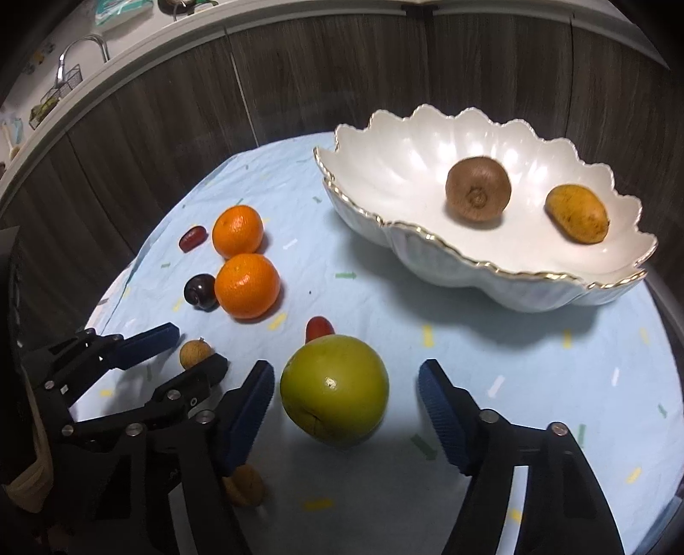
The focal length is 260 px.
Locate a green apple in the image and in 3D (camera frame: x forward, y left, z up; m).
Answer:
(334, 389), at (0.093, 0.004, -0.035)

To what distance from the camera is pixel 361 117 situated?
20.28 inches

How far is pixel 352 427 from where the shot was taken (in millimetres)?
92

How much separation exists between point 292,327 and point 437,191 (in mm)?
186

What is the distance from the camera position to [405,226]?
101 mm

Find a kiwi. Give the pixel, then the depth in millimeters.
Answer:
[478, 188], 163 millimeters

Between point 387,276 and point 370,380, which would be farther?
point 387,276

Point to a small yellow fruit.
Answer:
(576, 213)

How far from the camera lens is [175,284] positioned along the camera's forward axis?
0.208 meters

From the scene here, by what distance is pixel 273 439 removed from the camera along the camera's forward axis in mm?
119

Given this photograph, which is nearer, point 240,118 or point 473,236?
point 473,236

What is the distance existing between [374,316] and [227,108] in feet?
1.701

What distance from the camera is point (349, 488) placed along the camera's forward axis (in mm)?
99

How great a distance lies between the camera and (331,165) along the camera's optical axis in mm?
182

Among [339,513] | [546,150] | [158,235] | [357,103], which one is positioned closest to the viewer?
[339,513]

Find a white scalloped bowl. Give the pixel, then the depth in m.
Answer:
[427, 255], 0.109 m

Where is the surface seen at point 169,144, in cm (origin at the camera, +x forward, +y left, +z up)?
(38.8, 36.5, 30.8)

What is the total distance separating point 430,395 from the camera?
0.103 metres

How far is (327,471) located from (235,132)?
22.88 inches

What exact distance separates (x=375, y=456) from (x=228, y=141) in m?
0.583

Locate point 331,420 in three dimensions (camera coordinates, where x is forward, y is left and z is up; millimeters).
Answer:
(92, 5, -48)
